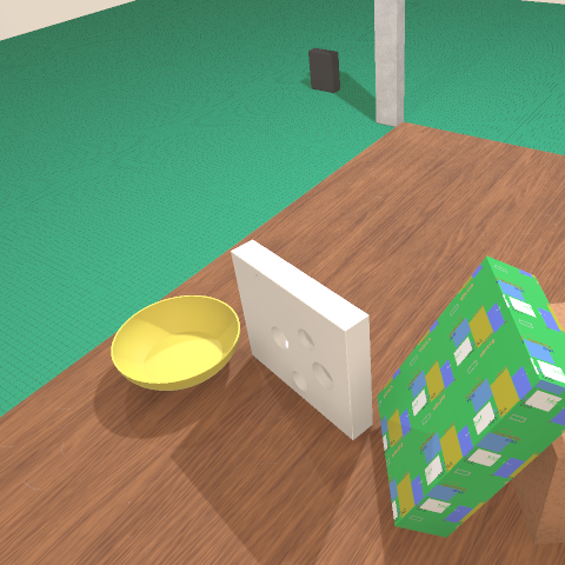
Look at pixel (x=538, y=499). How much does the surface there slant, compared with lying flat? 90°
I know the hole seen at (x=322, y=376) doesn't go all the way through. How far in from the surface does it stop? 0.008 m
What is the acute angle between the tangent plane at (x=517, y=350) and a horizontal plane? 60°
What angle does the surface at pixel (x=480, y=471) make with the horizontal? 90°
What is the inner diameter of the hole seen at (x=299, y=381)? 0.019 m
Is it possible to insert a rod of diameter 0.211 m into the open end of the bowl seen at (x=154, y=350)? No
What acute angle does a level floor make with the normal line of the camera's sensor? 37°
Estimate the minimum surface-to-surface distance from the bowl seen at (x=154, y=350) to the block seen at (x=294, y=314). 0.006 m
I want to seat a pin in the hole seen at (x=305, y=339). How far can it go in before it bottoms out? 0.005 m
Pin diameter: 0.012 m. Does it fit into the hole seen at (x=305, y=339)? Yes
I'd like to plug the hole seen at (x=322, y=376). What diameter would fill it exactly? 0.024 m
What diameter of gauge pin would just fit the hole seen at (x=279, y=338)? 0.022 m
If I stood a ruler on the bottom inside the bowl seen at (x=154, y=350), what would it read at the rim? 0.027 m
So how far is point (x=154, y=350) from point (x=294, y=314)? 0.178 m
